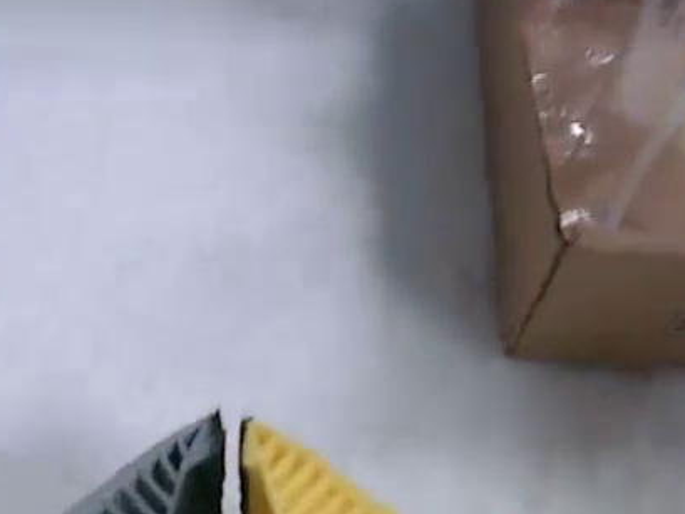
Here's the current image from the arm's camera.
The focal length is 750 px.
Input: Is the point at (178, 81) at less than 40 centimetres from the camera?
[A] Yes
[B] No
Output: A
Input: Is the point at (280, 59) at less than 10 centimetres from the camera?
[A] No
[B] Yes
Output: A
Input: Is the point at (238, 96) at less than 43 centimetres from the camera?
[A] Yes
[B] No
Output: A
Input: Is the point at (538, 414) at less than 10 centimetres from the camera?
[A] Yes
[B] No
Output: B
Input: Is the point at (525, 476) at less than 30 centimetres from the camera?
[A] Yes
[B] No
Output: A
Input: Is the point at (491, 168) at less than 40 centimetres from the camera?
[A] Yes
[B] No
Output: A
